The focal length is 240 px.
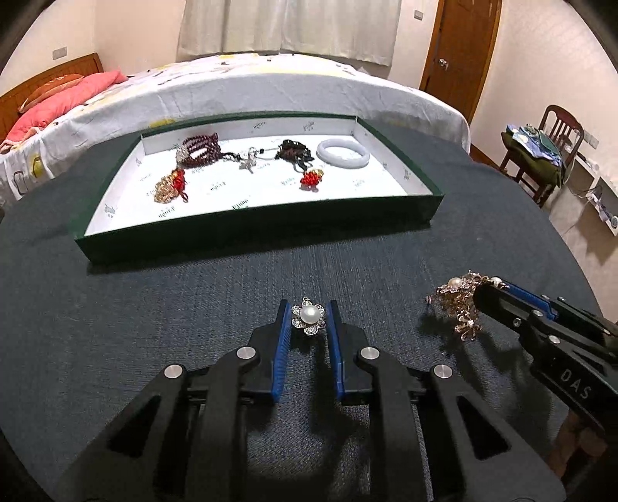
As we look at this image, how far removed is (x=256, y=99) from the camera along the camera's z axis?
44.1 cm

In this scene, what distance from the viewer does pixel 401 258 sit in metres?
0.187

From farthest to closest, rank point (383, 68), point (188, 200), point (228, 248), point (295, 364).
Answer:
point (383, 68) > point (188, 200) > point (228, 248) > point (295, 364)

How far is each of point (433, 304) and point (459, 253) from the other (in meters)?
0.075

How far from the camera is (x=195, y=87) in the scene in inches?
15.76

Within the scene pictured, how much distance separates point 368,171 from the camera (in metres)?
0.272

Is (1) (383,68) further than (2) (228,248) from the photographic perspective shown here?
Yes

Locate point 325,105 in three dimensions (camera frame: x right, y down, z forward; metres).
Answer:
(0.037, -0.328, 0.471)

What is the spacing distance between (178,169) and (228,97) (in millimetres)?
325

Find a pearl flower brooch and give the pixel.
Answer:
[308,316]

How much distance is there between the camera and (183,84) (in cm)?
39.4

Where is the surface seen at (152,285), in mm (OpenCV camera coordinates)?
(-114, 26, 145)

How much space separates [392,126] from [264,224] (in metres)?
0.471

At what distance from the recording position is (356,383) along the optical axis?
0.065 metres

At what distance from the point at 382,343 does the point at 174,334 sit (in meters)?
0.132

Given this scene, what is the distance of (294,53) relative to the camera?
131.7 centimetres

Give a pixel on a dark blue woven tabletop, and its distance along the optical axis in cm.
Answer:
(155,308), 13.4 cm

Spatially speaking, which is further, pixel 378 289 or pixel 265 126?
pixel 265 126

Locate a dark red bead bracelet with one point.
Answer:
(201, 148)

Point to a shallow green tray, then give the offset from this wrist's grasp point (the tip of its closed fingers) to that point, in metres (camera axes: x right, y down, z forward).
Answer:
[247,236], offset (-0.045, -0.045, 0.042)

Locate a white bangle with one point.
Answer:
[342,154]

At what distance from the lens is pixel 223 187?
8.80 inches
